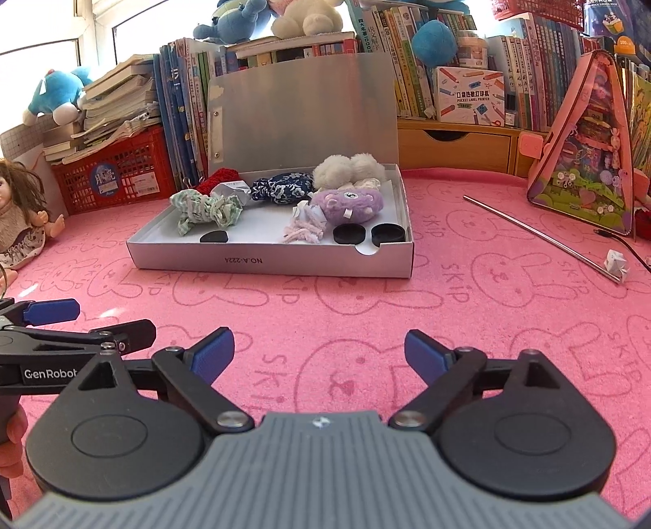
The distance from the camera to the spot at pixel column 493, row 211 comes out to 0.34 meters.
Relative to the camera, the spot at pixel column 538, row 230 sits at a depth of 0.28 meters.
The distance between the lens and the spot at pixel column 519, row 188 is 0.40 meters.
The range from the camera to the spot at pixel column 261, row 70 is 0.42 meters.
Straight-line distance, the spot at pixel column 261, row 70 to the spot at pixel column 493, row 211: 0.41 meters.
Between the spot at pixel column 519, row 188 and the spot at pixel column 97, row 112, the distance is 0.80 meters.
